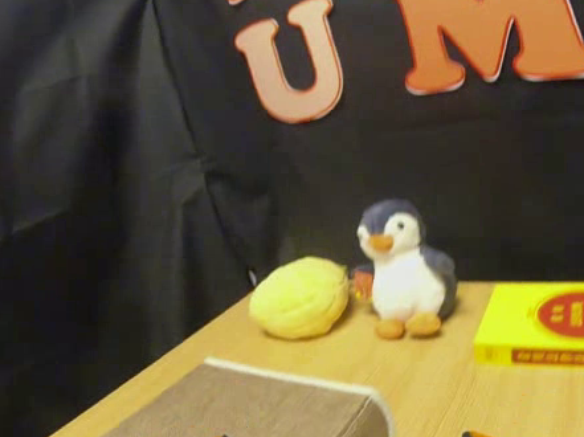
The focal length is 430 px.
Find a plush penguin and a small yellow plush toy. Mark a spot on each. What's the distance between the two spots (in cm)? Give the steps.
Plush penguin: at (411, 265), depth ≈ 63.8 cm
Small yellow plush toy: at (298, 298), depth ≈ 67.4 cm
Difference in the image plane ≈ 18.0 cm
Depth difference = 67.4 - 63.8 = 3.6 cm
Total distance = √(difference in the image plane² + depth difference²) = √(18.0² + 3.6²) = 18.4 cm
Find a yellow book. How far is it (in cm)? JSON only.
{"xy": [563, 322], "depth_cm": 52.3}
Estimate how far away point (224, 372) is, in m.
0.364
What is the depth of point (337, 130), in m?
0.918
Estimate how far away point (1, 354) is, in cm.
78.1
